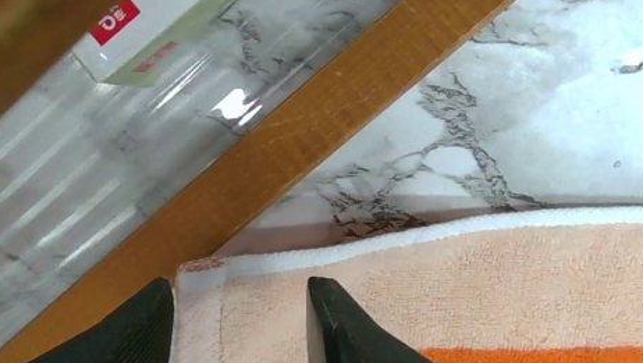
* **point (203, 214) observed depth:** 18.1 cm.
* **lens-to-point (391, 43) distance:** 17.2 cm.
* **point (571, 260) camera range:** 21.3 cm.
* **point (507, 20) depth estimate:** 19.6 cm.
